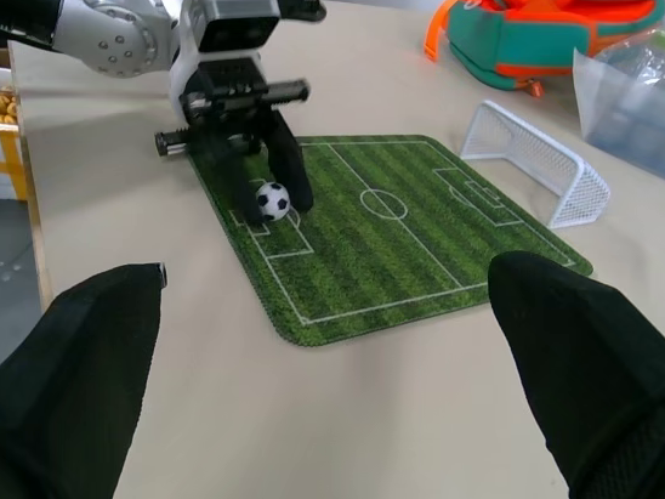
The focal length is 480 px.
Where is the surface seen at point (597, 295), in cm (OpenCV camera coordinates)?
(4.1, 0.7, 7.4)

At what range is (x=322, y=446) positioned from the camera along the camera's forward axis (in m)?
0.180

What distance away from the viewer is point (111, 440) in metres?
0.071

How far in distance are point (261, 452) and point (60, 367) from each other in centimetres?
12.8

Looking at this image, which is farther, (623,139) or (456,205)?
(623,139)

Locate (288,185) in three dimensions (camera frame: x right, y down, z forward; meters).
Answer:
(-0.026, -0.038, 0.284)

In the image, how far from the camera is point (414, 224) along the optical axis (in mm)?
319

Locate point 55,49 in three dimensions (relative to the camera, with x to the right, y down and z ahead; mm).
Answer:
(-189, -137, 313)

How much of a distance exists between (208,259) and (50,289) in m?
0.075

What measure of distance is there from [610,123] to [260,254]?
0.461 m

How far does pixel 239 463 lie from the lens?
16.7 centimetres

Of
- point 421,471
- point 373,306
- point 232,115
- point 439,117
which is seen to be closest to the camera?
point 421,471

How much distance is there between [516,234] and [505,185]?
79mm

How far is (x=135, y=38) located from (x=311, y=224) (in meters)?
0.179

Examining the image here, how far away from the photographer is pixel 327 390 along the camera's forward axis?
7.91 inches

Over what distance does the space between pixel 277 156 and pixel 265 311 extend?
0.109 m

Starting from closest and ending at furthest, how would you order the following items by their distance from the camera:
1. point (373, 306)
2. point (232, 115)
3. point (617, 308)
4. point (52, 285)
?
1. point (617, 308)
2. point (52, 285)
3. point (373, 306)
4. point (232, 115)

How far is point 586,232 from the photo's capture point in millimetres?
370

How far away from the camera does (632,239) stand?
0.376m

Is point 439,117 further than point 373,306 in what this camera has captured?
Yes

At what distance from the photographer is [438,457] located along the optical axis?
18.7 centimetres

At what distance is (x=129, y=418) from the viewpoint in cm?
8.0

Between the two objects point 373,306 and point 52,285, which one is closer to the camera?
point 52,285
